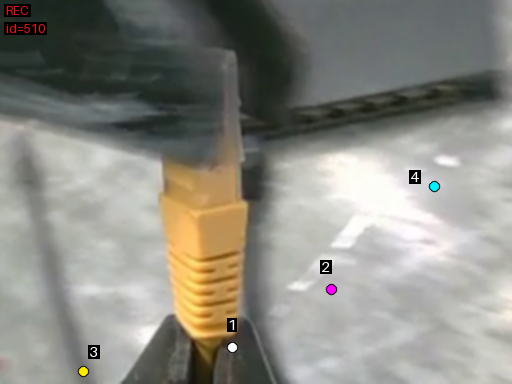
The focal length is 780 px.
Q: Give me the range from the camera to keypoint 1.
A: Around 4.8 inches
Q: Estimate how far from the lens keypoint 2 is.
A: Around 13.5 inches
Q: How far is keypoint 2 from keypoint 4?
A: Around 2.5 inches
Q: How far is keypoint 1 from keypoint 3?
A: Around 10.7 inches
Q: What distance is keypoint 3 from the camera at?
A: Around 14.7 inches
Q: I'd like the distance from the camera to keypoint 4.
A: Around 13.5 inches
